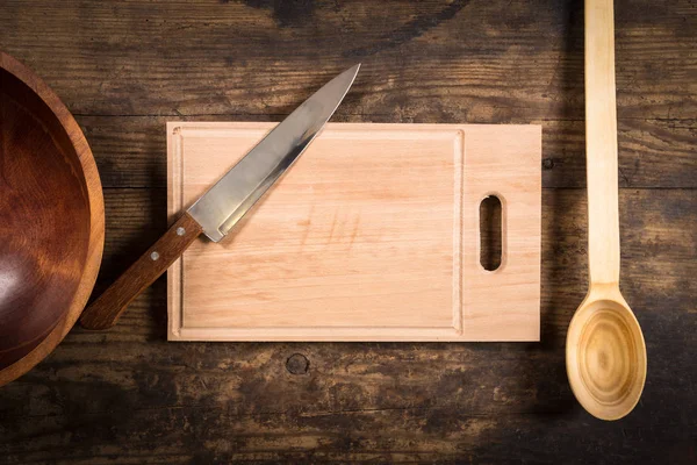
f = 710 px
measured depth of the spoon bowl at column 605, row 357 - 60.5 cm
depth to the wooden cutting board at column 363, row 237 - 59.4 cm
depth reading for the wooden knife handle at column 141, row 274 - 56.8 cm
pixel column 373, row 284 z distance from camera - 59.5 cm
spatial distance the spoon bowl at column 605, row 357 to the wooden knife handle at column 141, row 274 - 39.2 cm
